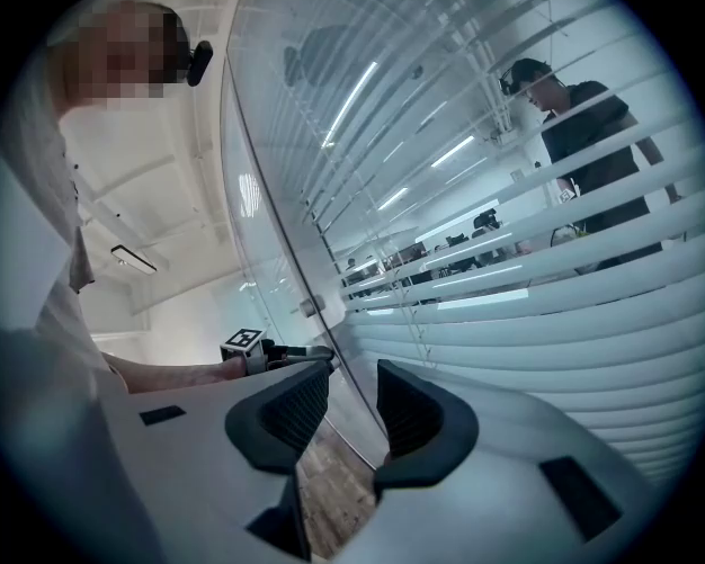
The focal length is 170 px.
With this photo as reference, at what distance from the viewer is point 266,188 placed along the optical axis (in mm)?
281

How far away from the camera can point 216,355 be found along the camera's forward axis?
3.035m

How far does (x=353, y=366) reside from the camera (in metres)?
0.290

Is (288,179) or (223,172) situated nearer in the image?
(288,179)

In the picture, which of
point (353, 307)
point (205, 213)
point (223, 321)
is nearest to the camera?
point (353, 307)

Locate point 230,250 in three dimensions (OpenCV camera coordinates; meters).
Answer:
(-3.093, -0.783, 3.726)

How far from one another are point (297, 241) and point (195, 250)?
4.809 metres

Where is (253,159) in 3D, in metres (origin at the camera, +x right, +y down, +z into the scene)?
(-0.209, -0.258, 0.281)

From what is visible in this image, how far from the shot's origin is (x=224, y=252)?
3.643 metres

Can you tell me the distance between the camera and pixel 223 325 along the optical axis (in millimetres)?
3270

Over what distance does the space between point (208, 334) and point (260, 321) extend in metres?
1.242

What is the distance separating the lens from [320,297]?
28.7cm

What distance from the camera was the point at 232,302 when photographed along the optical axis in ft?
11.493

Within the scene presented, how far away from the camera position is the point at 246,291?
12.232 ft

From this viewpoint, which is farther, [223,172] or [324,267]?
[223,172]

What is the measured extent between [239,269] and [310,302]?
4.418 meters

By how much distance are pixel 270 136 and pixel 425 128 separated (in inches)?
12.48

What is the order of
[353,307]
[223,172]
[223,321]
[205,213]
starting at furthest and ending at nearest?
[223,321] > [205,213] > [223,172] > [353,307]

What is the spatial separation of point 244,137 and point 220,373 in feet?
1.610

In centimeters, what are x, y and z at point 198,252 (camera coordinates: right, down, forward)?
(-376.5, -69.3, 329.3)

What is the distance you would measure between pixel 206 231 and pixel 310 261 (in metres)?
4.077

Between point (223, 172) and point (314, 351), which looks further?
point (223, 172)

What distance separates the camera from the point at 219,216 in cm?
276.3
